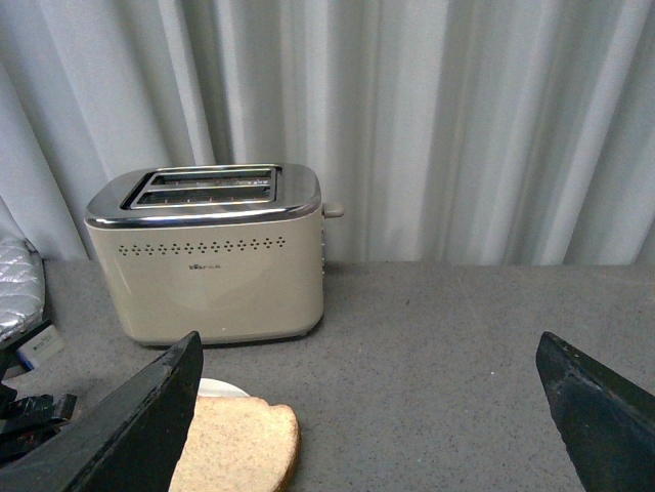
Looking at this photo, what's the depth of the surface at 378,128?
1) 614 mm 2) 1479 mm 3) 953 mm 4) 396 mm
1)
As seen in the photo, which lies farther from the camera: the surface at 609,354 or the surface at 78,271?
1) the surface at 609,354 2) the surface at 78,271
2)
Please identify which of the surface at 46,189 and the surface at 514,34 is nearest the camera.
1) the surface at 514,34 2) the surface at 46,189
1)
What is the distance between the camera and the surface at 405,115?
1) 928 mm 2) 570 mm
2)
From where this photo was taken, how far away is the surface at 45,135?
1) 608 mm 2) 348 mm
1)
